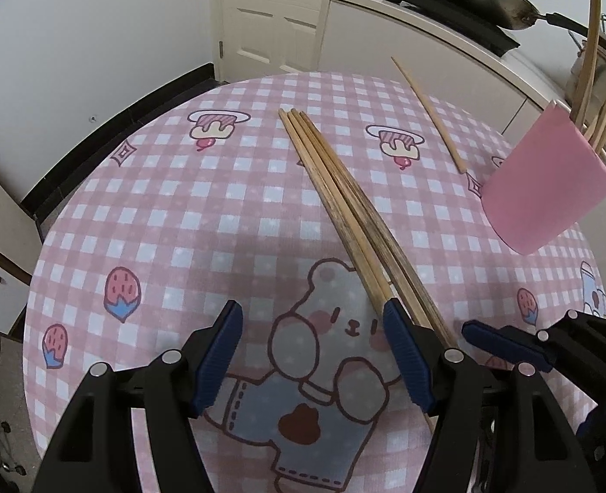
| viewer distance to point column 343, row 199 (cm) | 16.5 |
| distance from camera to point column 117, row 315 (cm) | 11.9 |
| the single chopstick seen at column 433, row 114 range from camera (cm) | 23.0 |
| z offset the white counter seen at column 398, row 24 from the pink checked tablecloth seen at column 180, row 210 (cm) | 15.0 |
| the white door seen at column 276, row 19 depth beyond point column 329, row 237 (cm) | 71.5 |
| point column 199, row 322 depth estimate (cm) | 12.6 |
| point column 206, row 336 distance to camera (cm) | 9.0 |
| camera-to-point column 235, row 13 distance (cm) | 93.1 |
